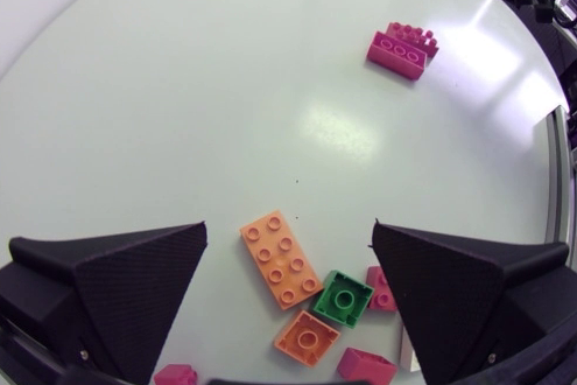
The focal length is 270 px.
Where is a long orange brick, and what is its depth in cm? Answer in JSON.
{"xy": [279, 258], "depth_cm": 16.6}
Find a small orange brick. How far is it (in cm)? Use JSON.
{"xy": [308, 338], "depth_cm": 14.6}
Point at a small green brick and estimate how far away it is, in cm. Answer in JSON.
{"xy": [343, 298], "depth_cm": 15.9}
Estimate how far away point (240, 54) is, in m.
0.261
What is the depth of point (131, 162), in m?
0.207
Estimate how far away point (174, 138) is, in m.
0.219
